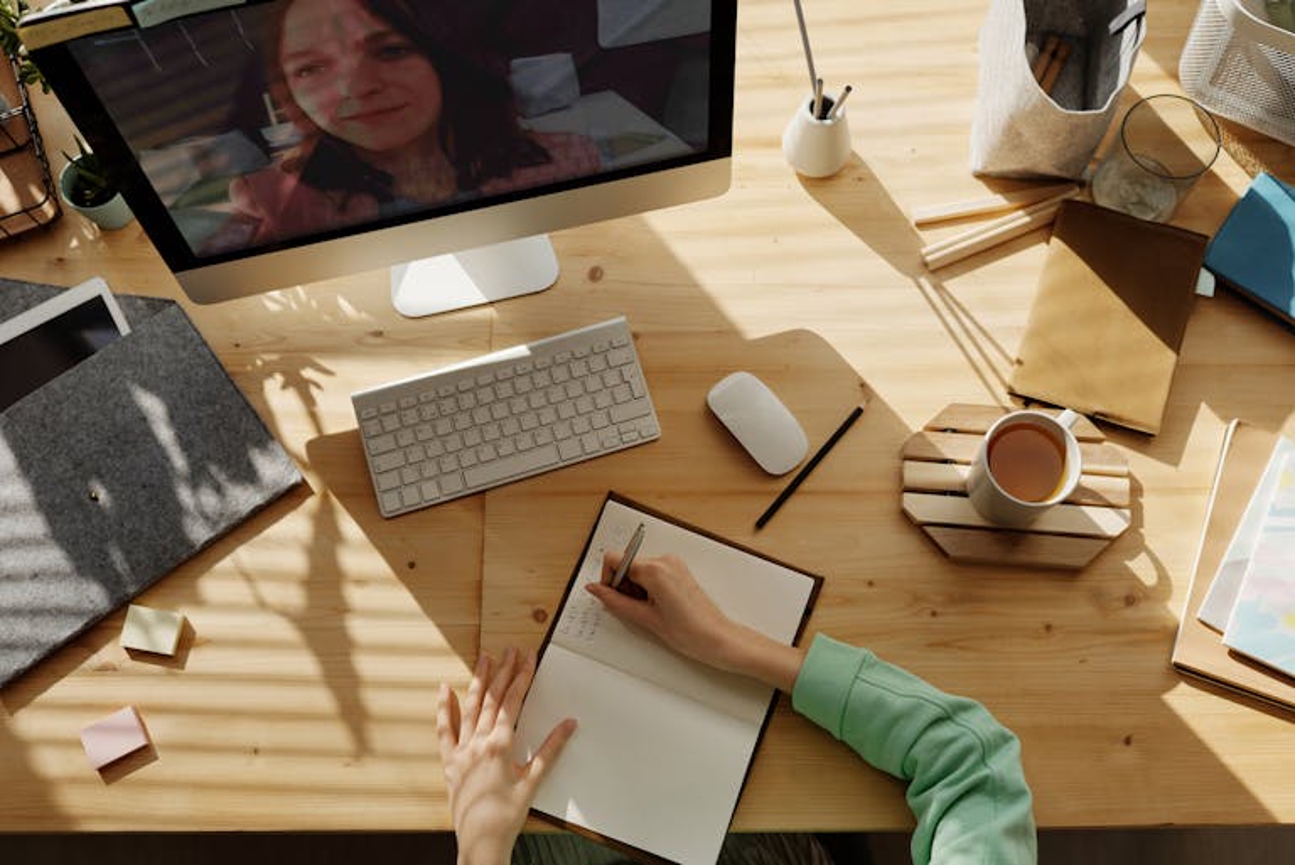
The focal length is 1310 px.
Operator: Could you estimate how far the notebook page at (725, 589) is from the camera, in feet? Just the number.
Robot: 4.1
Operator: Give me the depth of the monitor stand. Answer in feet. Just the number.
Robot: 4.5
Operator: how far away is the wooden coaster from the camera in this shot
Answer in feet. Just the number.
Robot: 4.1
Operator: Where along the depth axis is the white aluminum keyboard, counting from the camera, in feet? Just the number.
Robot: 4.2
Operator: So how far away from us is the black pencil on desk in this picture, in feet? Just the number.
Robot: 4.2
